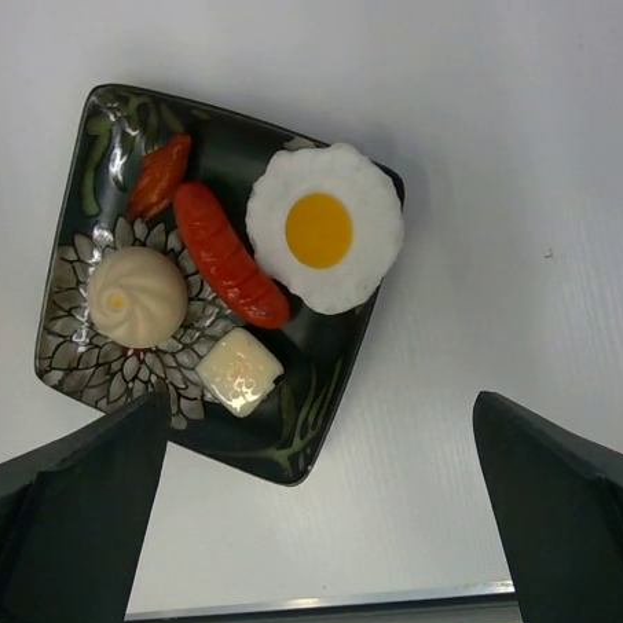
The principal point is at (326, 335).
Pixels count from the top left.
Where in 3D space is the red sausage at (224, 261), relative to the camera? Use the camera axes x right, y down, z forward and give the answer in cm.
(-5.4, -4.0, 29.0)
Tell me the x, y and z of the fried egg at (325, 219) as seen from the camera, in cm, with x right, y down, z forward.
(0.0, -6.1, 28.2)
